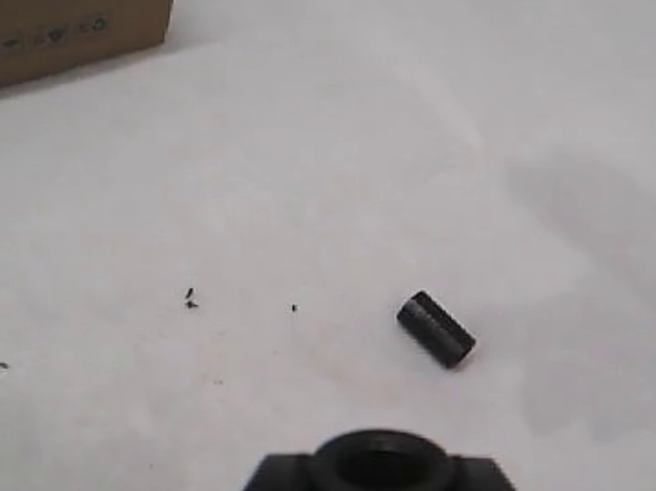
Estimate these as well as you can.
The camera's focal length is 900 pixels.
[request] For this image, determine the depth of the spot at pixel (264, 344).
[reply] 37 cm
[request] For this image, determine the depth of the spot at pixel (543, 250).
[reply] 45 cm
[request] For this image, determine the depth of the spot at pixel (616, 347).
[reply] 42 cm
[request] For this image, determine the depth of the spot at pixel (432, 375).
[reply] 38 cm
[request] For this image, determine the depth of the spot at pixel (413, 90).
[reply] 50 cm
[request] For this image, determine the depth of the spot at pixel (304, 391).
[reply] 36 cm
